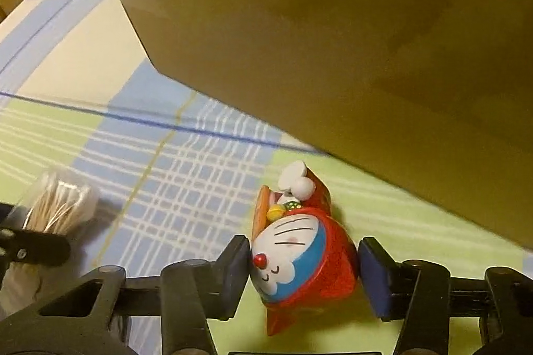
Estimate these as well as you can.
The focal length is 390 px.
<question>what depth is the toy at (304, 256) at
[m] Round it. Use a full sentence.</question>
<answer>The toy at (304, 256) has a depth from the camera of 0.12 metres.</answer>
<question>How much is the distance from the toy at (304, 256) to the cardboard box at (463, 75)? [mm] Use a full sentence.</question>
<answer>distance from the toy at (304, 256) to the cardboard box at (463, 75) is roughly 77 millimetres</answer>
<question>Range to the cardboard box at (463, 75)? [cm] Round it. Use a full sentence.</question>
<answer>The cardboard box at (463, 75) sits 12 centimetres from the camera.</answer>
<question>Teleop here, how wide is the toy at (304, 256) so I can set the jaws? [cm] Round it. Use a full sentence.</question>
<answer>The toy at (304, 256) has a width of 3 centimetres.</answer>
